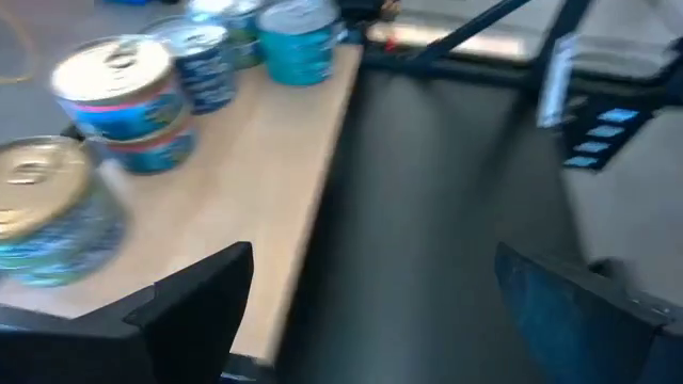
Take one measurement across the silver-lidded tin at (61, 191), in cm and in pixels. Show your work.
Actual size ≈ 10.1 cm
Endpoints: (61, 138), (61, 284)
Size in pixels = 284 - 138 = 146 px
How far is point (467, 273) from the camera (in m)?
0.419
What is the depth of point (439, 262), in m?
0.427
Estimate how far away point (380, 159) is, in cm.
52.9
